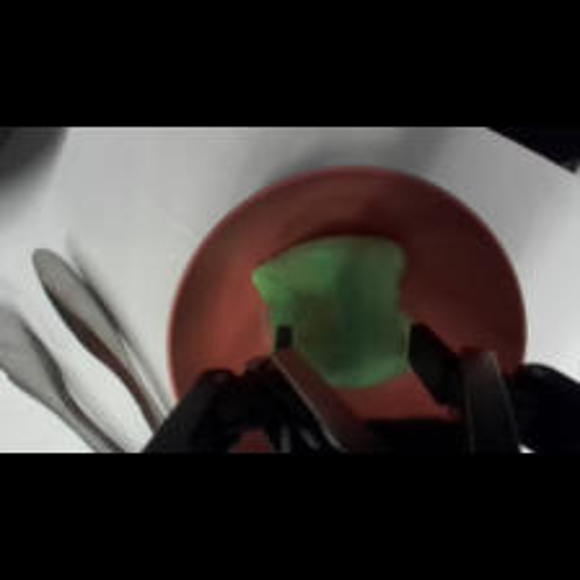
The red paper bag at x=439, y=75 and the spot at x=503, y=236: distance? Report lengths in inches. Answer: Red paper bag not visible
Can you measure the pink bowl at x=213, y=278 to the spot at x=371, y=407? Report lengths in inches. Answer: 5.3 in
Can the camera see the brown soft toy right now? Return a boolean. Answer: False
